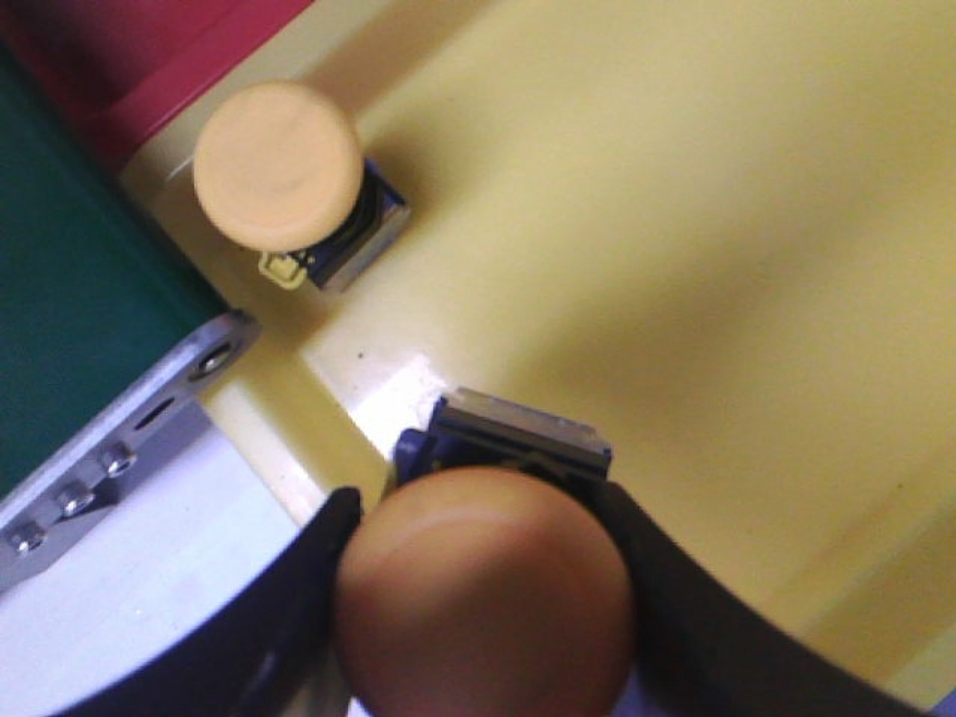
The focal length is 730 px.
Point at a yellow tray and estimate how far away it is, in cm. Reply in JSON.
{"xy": [675, 242], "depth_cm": 23.8}
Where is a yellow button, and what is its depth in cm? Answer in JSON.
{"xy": [277, 163], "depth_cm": 16.7}
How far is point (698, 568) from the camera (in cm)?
8.8
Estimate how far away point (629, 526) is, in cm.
9.7
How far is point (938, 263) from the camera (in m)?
0.236
